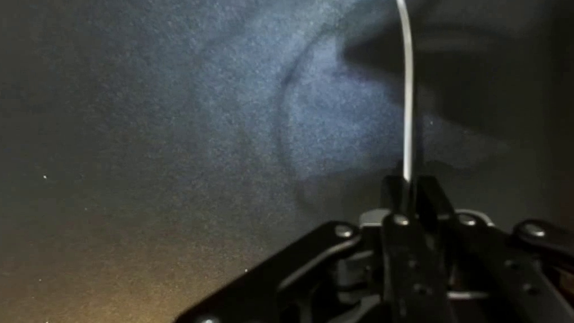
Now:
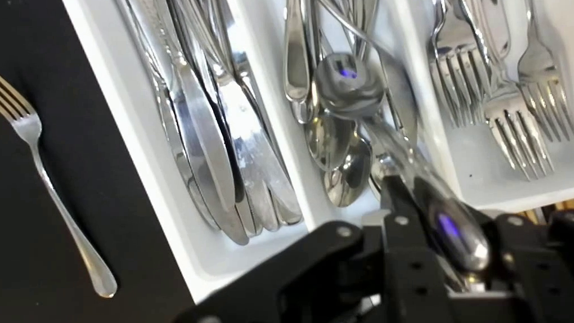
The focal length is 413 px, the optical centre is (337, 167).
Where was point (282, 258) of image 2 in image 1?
on the gripper
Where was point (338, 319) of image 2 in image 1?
on the gripper
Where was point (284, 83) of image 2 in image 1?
out of view
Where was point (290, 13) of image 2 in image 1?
out of view
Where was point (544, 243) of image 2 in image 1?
on the gripper
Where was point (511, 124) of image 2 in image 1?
out of view
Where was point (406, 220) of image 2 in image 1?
on the gripper
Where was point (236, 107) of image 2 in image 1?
out of view
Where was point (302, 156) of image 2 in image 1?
out of view
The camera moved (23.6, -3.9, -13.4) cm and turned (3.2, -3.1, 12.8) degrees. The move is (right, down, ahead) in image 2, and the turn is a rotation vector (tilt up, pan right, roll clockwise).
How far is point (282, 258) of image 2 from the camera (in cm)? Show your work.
Same point in image 1: it moves with the camera, so can't triangulate
Estimated depth ≈ 10.8 cm
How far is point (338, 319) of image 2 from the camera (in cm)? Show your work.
Same point in image 1: it moves with the camera, so can't triangulate
Estimated depth ≈ 11.9 cm
